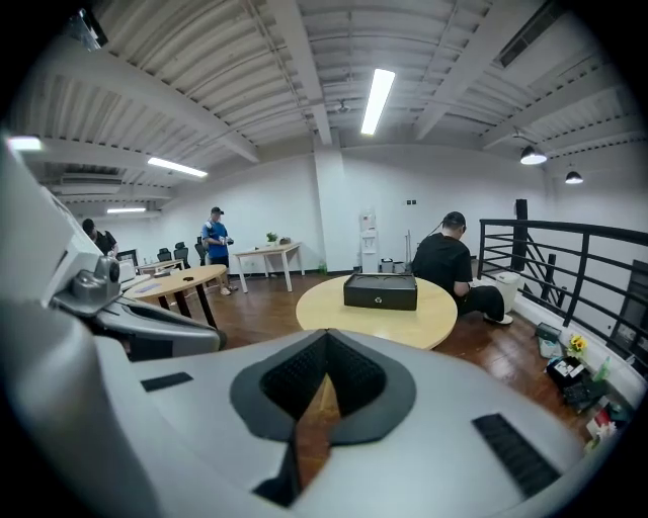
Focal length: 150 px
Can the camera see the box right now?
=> yep
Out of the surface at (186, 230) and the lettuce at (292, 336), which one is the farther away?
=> not visible
